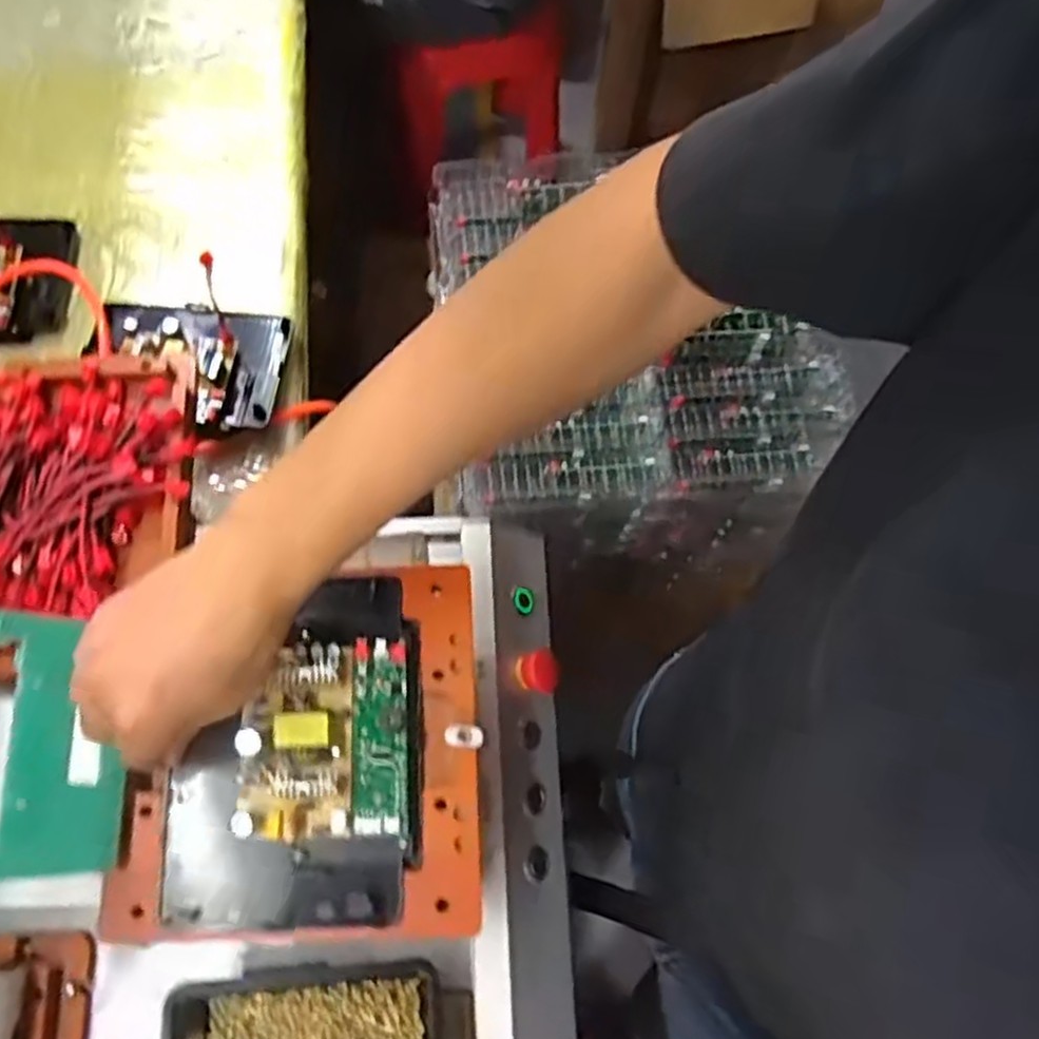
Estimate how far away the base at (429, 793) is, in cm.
42.1
